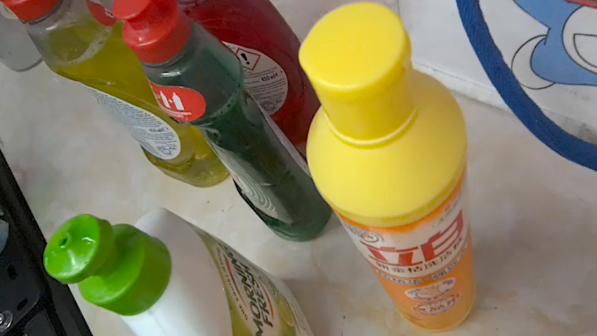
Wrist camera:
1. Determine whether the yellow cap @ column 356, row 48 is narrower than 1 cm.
nope
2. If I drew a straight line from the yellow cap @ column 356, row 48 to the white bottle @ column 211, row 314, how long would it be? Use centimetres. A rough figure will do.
13
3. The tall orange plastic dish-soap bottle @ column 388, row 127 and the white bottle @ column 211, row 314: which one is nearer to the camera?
tall orange plastic dish-soap bottle
